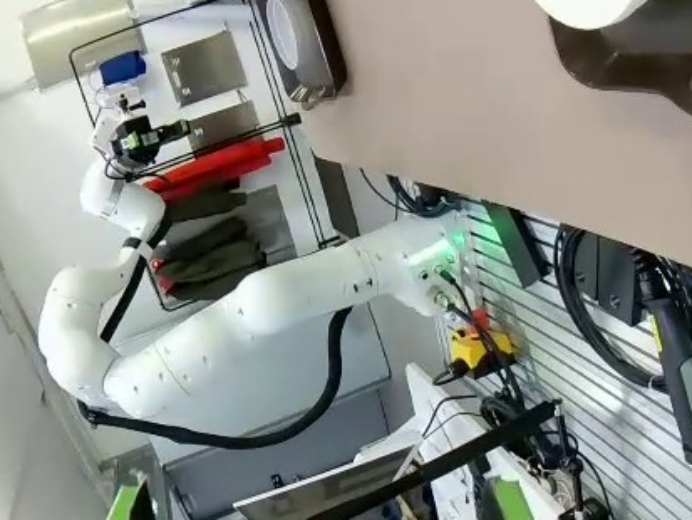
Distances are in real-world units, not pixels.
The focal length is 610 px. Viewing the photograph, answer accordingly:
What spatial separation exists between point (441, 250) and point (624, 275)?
1.378 feet

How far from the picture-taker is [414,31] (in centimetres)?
59.7

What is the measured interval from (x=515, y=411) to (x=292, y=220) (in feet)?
12.441

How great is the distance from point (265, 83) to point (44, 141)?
1606 millimetres

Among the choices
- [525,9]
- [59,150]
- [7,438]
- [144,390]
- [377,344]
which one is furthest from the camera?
[377,344]

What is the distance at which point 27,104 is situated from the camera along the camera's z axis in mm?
3693

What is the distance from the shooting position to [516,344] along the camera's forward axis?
957 millimetres

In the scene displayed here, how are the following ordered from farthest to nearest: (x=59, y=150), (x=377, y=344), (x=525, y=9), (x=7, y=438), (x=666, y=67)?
(x=377, y=344) > (x=59, y=150) > (x=7, y=438) > (x=525, y=9) > (x=666, y=67)

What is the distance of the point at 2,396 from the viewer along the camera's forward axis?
3201 mm

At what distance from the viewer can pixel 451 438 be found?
116.9 cm

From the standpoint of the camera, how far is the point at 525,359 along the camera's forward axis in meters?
0.943

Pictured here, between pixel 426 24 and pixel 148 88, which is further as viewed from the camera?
pixel 148 88

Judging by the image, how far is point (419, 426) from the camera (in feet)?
4.370

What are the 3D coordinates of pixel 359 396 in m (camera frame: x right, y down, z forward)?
(0.114, 1.096, 4.818)

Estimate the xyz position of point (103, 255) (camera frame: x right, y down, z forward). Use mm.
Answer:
(-1758, -57, 4185)

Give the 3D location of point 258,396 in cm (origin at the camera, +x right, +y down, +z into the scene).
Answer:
(-68.3, 106.9, 466.0)

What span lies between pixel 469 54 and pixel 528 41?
3.71 inches

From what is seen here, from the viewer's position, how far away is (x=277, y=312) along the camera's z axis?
937mm

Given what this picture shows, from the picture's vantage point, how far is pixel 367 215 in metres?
4.141

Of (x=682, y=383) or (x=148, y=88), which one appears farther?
(x=148, y=88)

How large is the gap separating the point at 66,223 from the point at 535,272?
3.935 metres

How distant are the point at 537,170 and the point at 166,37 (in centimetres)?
395.2

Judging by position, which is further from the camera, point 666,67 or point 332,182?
point 332,182
